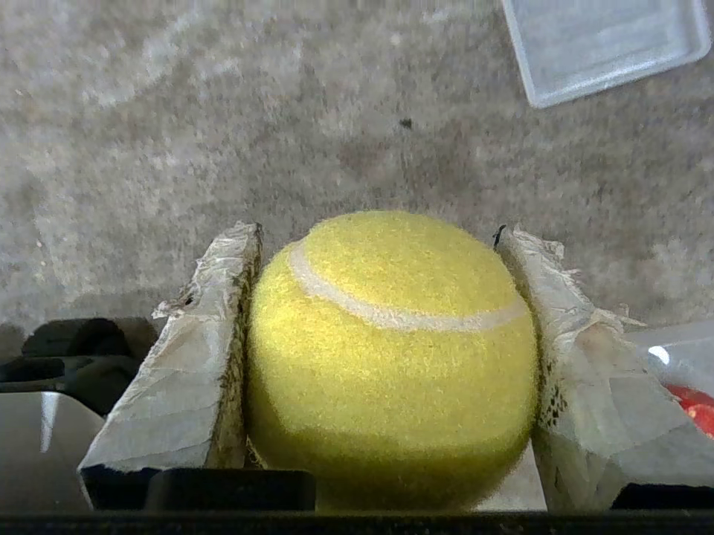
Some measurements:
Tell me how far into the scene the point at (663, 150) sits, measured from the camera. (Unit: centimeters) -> ~51.8 centimeters.
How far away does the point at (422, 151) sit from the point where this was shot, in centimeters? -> ~52.9 centimeters.
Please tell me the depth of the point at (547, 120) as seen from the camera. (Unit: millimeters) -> ~519 millimeters.
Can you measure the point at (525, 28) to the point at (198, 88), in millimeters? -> ~361 millimeters.
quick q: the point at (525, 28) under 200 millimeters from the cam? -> No.
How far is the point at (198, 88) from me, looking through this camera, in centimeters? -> ~53.3 centimeters.
